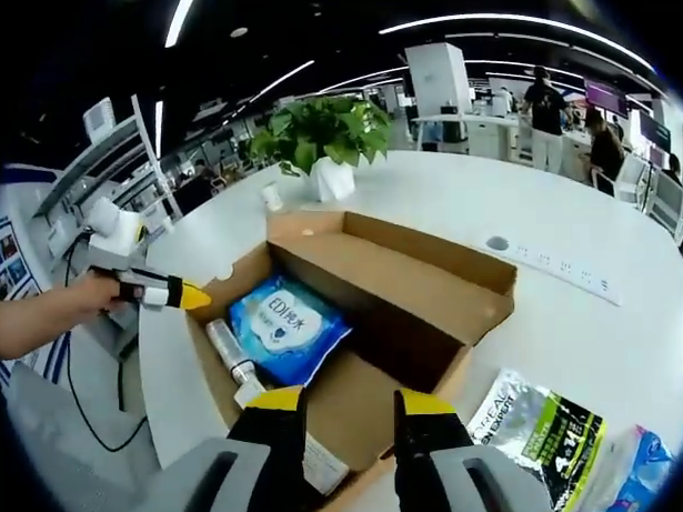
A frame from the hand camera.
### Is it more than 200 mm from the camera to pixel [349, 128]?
yes

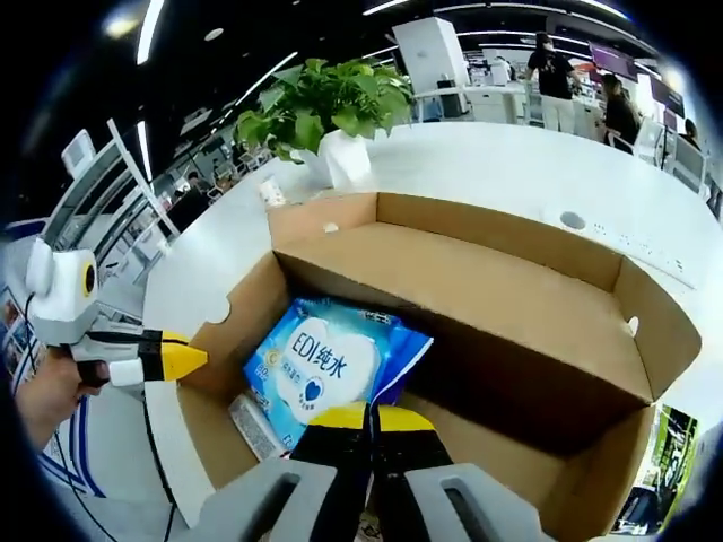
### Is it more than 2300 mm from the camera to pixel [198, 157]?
yes

